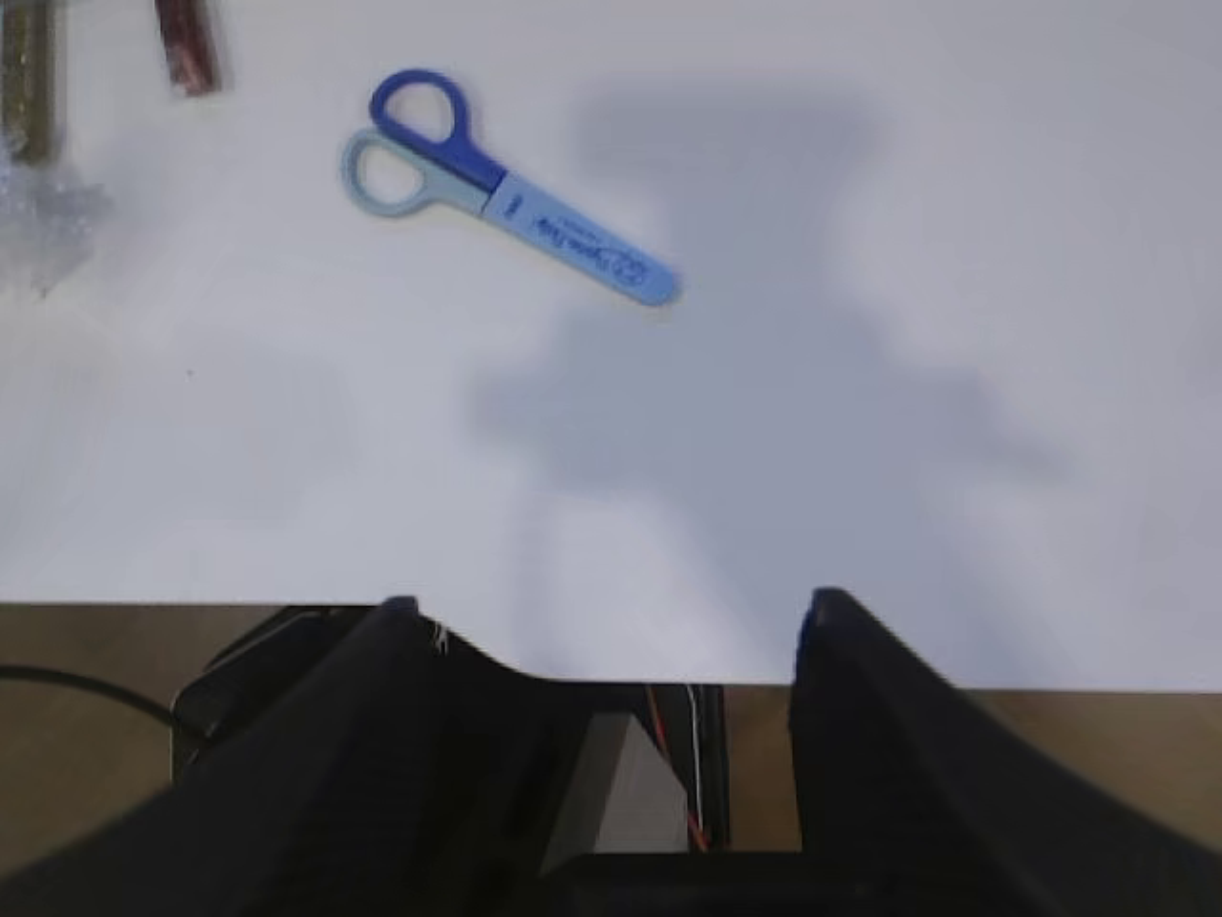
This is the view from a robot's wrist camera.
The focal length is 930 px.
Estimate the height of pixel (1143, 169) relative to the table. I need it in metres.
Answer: about 0.000 metres
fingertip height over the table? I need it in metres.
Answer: about 0.189 metres
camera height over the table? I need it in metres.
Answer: about 0.310 metres
